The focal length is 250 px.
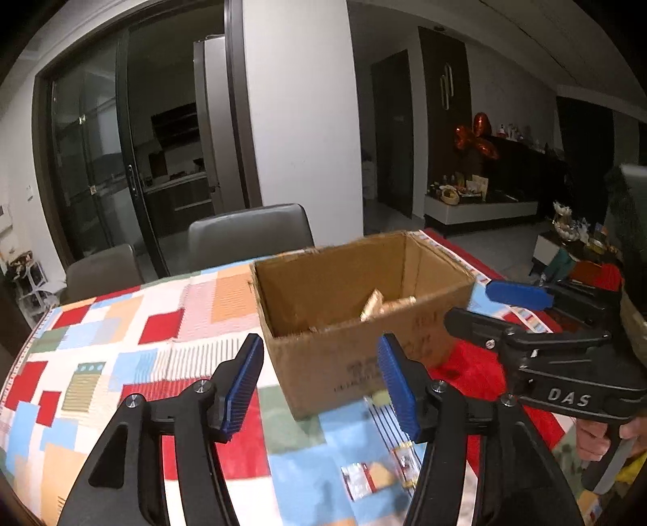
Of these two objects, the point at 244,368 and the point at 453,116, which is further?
the point at 453,116

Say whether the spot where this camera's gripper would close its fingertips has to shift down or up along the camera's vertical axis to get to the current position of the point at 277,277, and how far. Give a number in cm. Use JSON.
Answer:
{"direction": "up", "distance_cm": 3.1}

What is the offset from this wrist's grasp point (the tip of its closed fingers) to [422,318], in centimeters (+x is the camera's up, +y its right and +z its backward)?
(-0.8, 10.1, -10.0)

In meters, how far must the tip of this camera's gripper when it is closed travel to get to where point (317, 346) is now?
0.077

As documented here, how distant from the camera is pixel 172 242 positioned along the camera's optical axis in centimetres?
281.2

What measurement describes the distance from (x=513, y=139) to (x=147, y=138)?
4.855 metres

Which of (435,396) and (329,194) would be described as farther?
(329,194)

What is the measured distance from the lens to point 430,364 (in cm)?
30.0

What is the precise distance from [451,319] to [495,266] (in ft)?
7.257

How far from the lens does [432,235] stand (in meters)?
0.698

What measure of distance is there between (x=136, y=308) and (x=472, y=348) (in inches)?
28.47

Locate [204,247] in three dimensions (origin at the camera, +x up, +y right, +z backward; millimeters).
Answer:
(80, -341, -672)

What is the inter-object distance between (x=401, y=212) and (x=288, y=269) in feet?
9.916

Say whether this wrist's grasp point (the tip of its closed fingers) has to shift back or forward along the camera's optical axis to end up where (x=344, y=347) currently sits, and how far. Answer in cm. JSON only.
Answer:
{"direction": "forward", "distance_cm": 8.4}

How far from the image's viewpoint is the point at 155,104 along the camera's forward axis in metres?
2.163

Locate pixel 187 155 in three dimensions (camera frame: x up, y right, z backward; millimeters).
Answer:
(1709, -1892, -2881)

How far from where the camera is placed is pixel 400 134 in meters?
2.556

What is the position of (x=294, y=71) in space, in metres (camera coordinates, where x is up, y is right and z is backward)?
(1.068, -0.139, -0.976)

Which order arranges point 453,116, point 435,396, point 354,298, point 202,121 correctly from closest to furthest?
point 435,396, point 354,298, point 202,121, point 453,116

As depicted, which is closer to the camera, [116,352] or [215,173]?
[116,352]

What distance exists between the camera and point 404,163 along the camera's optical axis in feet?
8.727

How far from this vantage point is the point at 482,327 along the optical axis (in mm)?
113

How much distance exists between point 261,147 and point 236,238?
0.741 meters

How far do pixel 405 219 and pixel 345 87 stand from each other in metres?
1.987

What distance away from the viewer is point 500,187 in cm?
237.1

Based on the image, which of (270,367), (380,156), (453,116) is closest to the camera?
(270,367)

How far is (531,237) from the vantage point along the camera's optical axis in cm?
225.5
